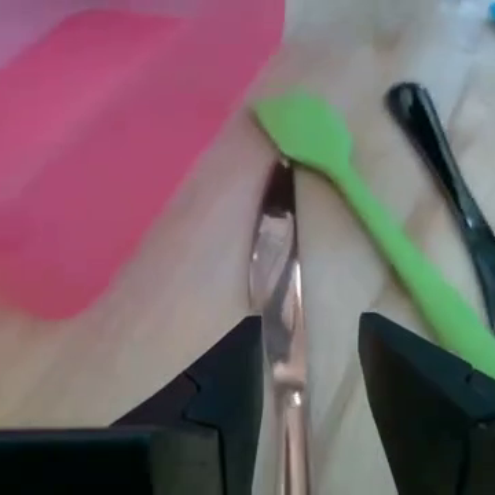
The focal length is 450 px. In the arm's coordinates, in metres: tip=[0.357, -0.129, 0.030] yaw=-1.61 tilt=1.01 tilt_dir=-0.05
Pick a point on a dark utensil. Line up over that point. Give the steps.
Dark utensil: pixel (469, 219)
Where the gripper would land: (297, 393)
Gap right in the picture: about 0.073 m
Gap up in the picture: about 0.070 m
Picture right, in the arm's axes = (cos(yaw), sin(yaw)) = (cos(-1.61), sin(-1.61)) = (-0.039, -0.999)
Picture up, in the arm's axes = (-sin(yaw), cos(yaw)) = (0.999, -0.039)
Move = gap right * picture right + gap up * picture up = 0.073 * (-0.039, -0.999) + 0.070 * (0.999, -0.039) = (0.067, -0.076) m
Goal = tip + move = (0.357, -0.129) + (0.067, -0.076) = (0.424, -0.205) m
Length of the move = sqrt(0.067^2 + (-0.076)^2) = 0.101 m
Lined up before moving (within 0.02 m)? 0.101 >= 0.02, so no
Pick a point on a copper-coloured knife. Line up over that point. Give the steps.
Copper-coloured knife: pixel (278, 275)
Where the gripper would land: (297, 393)
Gap right in the picture: about -0.006 m
Gap up in the picture: about 0.046 m
Picture right, in the arm's axes = (cos(yaw), sin(yaw)) = (cos(-1.61), sin(-1.61)) = (-0.039, -0.999)
Picture up, in the arm's axes = (-sin(yaw), cos(yaw)) = (0.999, -0.039)
Move = gap right * picture right + gap up * picture up = -0.006 * (-0.039, -0.999) + 0.046 * (0.999, -0.039) = (0.046, 0.004) m
Goal = tip + move = (0.357, -0.129) + (0.046, 0.004) = (0.403, -0.125) m
Length of the move = sqrt(0.046^2 + 0.004^2) = 0.046 m
Lined up before moving (within 0.02 m)? 0.046 >= 0.02, so no
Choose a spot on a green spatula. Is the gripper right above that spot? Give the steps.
Green spatula: pixel (373, 219)
Where the gripper would land: (297, 393)
Gap right in the picture: about 0.034 m
Gap up in the picture: about 0.071 m
Picture right, in the arm's axes = (cos(yaw), sin(yaw)) = (cos(-1.61), sin(-1.61)) = (-0.039, -0.999)
Picture up, in the arm's axes = (-sin(yaw), cos(yaw)) = (0.999, -0.039)
Move = gap right * picture right + gap up * picture up = 0.034 * (-0.039, -0.999) + 0.071 * (0.999, -0.039) = (0.070, -0.037) m
Goal = tip + move = (0.357, -0.129) + (0.070, -0.037) = (0.427, -0.166) m
Length of the move = sqrt(0.070^2 + (-0.037)^2) = 0.079 m
Lined up (within 0.02 m)? 0.079 >= 0.02, so no
